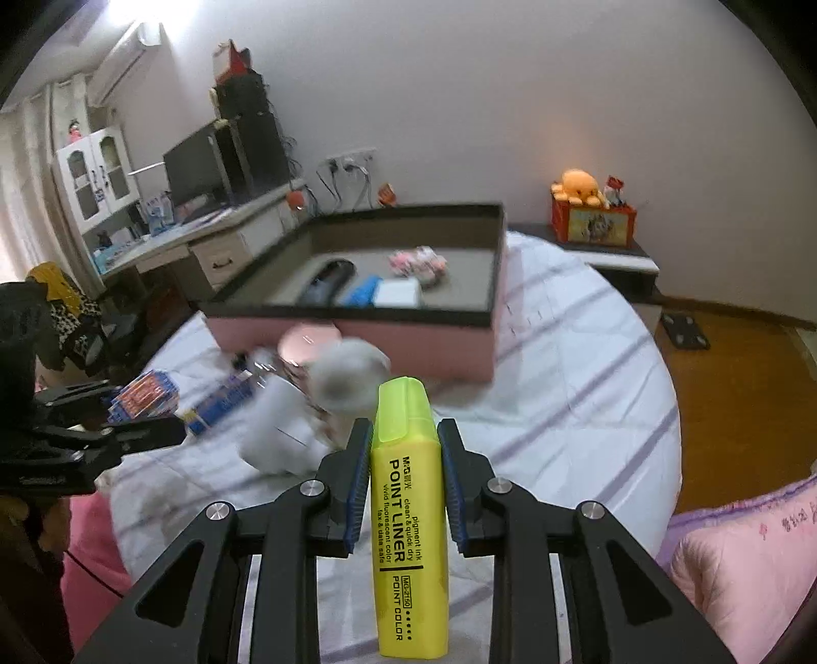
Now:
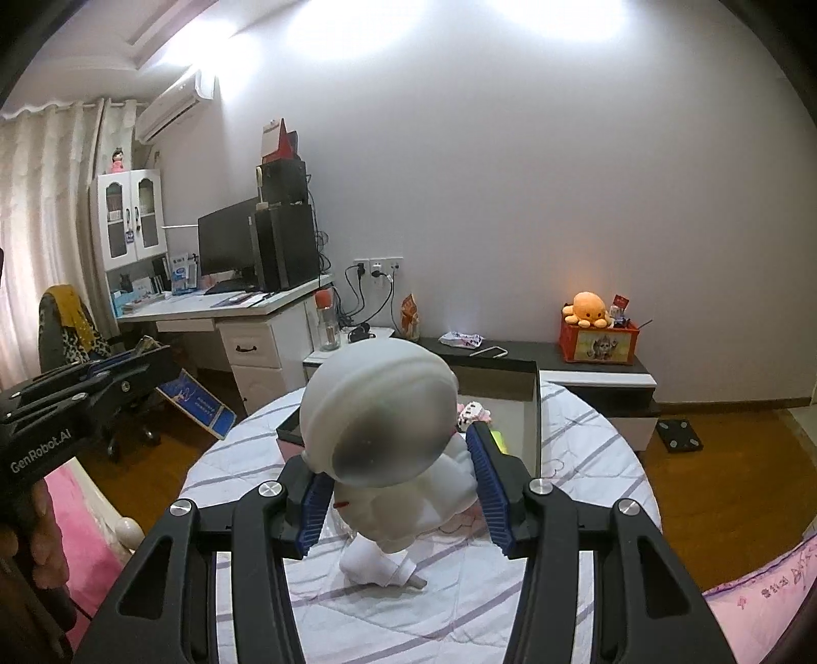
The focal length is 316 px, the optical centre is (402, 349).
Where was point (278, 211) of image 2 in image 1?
[237, 124]
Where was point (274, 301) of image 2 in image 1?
[244, 210]
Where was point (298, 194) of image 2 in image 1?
[257, 106]
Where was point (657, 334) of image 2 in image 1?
[658, 222]
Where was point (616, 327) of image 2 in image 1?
[611, 208]
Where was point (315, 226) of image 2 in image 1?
[280, 132]
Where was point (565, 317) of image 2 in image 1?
[554, 195]
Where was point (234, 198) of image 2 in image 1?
[195, 127]
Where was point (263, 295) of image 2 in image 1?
[233, 208]
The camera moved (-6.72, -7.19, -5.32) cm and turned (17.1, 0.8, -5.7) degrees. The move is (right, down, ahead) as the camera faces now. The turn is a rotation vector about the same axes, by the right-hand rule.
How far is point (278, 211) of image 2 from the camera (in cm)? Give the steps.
Same point in image 1: (237, 124)
Lens distortion: too large to triangulate
Estimated depth ≈ 112.6 cm
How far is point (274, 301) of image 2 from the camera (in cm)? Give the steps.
Same point in image 1: (244, 210)
Lens distortion: too large to triangulate
Estimated depth ≈ 110.4 cm
